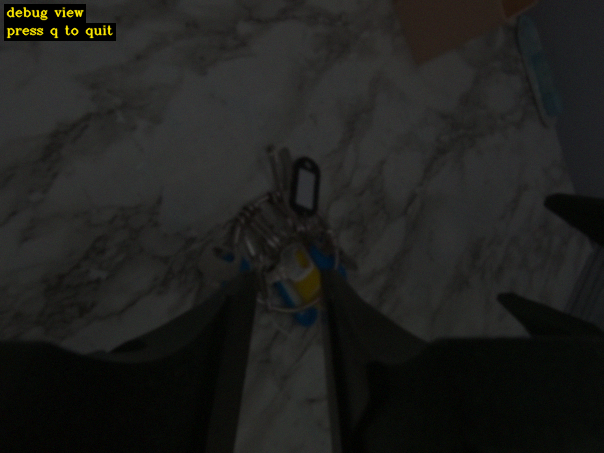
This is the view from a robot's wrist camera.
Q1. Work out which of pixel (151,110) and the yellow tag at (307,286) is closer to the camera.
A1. Pixel (151,110)

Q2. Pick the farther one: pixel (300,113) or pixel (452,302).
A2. Pixel (452,302)

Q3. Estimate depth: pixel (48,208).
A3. 0.181 m

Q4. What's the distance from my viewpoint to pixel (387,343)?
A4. 0.074 m

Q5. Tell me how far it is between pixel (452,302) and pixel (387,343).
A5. 0.335 m

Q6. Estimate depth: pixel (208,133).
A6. 0.234 m

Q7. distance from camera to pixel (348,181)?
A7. 0.303 m

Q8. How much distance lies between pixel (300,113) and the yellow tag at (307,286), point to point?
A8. 0.129 m

